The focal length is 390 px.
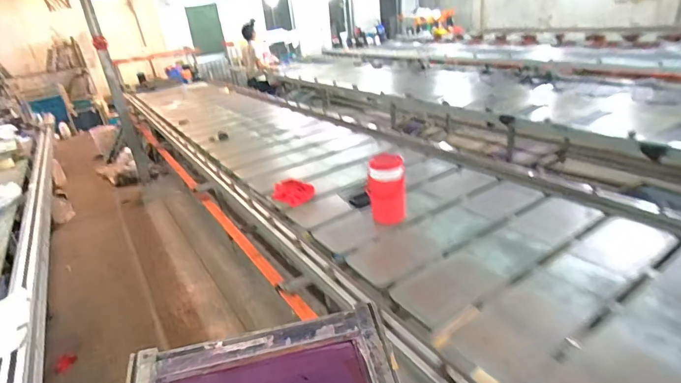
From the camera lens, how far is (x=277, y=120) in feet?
9.23

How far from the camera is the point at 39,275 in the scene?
1383 mm

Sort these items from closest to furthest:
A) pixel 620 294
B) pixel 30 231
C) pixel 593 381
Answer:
pixel 593 381 < pixel 620 294 < pixel 30 231

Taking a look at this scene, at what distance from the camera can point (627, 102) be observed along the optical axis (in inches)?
86.73

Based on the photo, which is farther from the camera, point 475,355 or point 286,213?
point 286,213

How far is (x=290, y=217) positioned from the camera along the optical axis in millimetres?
1739

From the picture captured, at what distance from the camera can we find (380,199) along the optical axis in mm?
1455

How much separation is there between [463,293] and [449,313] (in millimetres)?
79

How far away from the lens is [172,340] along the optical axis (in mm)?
2063

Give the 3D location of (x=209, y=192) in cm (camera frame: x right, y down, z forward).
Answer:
(-86.2, 0.8, 258.8)

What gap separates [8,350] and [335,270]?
91.3 centimetres

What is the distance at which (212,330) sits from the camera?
2.03 m

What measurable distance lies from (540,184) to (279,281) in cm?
116.6

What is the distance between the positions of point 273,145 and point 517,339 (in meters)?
1.77

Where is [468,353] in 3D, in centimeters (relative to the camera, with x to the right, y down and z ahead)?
(30.5, 38.7, 93.5)

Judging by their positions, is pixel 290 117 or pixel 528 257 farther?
pixel 290 117

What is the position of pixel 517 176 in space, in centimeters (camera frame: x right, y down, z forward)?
(78.5, -6.7, 174.0)

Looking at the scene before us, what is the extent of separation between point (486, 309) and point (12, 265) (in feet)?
5.75

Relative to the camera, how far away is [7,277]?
148.9 cm

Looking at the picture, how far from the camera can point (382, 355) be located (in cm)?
61.9

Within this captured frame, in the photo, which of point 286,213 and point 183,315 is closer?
point 286,213

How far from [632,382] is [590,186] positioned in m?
0.84

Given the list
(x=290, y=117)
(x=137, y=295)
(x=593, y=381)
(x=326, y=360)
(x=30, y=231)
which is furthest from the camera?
(x=290, y=117)
